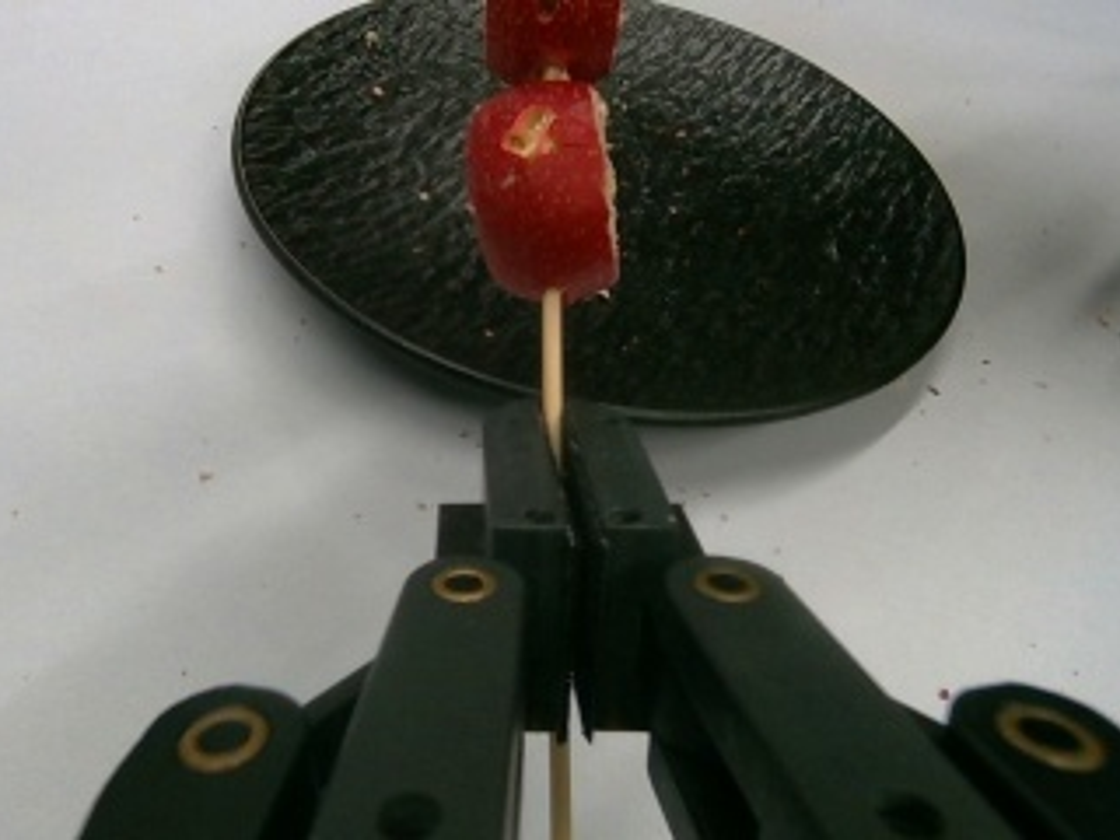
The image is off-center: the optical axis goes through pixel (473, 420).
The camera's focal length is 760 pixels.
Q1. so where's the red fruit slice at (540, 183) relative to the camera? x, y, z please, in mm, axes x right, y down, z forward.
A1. (7, -26, 84)

